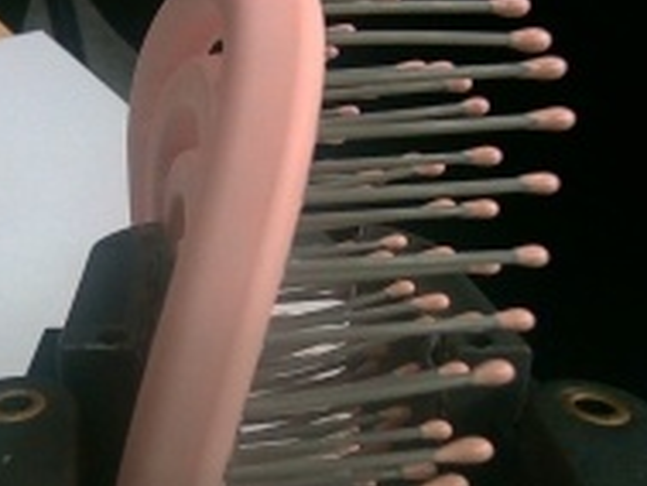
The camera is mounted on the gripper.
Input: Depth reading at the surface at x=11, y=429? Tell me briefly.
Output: Roughly 65 millimeters.
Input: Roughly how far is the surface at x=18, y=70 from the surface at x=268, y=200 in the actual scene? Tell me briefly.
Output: About 464 millimeters, straight-line.
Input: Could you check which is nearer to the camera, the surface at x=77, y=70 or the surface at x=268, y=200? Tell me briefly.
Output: It's the surface at x=268, y=200.
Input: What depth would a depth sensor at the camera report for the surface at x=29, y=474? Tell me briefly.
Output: 60 millimeters from the camera.
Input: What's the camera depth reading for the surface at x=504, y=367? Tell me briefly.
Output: 81 millimeters or so.
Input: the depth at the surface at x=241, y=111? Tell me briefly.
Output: Looks like 64 millimeters.
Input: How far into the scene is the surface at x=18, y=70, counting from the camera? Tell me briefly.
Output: The camera is 468 millimeters from the surface at x=18, y=70.
